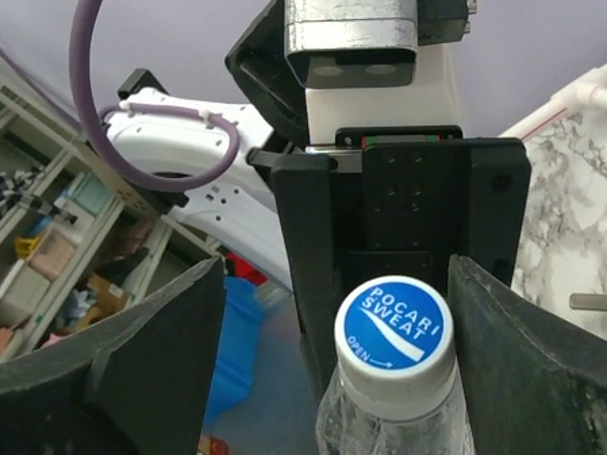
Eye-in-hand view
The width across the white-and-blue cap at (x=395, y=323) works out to 2.7 centimeters.
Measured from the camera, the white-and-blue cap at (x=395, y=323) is 12.7 centimeters away.
